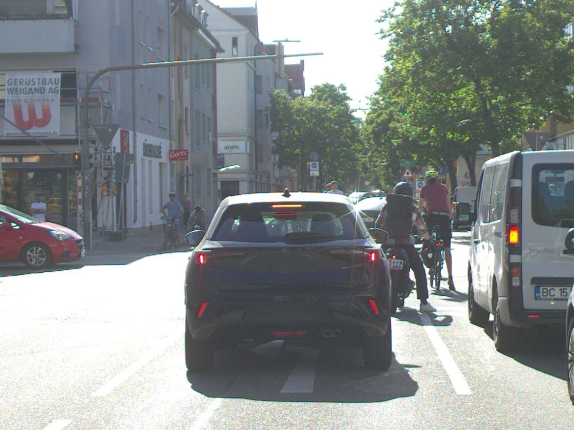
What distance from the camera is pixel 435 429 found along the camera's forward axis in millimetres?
10743

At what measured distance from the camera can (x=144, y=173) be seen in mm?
55793

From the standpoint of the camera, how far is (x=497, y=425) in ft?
36.1

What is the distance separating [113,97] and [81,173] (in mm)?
3888

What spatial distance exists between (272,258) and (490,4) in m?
53.9

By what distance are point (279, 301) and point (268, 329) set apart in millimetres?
273

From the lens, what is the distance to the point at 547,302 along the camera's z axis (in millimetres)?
15420

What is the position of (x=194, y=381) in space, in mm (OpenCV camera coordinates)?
(-757, 1354, 13679)

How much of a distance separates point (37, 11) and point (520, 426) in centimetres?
4601

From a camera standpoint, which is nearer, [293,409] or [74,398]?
[293,409]

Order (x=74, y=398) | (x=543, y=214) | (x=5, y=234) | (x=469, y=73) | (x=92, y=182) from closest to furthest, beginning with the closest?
1. (x=74, y=398)
2. (x=543, y=214)
3. (x=5, y=234)
4. (x=92, y=182)
5. (x=469, y=73)

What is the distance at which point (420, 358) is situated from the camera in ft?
50.5

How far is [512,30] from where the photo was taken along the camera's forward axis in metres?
63.7

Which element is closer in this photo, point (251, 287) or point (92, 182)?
point (251, 287)

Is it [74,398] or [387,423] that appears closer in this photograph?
[387,423]

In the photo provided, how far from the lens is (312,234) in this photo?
45.6 ft

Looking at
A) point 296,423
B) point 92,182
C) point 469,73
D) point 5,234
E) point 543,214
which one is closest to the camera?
point 296,423

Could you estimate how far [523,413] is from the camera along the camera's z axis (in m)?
11.6

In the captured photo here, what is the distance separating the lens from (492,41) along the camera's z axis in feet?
203

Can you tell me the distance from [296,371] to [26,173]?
47.9 meters

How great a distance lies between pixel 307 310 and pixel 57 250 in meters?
23.2

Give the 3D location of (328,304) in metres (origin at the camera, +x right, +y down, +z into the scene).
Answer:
(0.33, 0.73, 13.68)

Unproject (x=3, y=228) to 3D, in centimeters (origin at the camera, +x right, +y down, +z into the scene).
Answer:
(-616, 30, 3651)
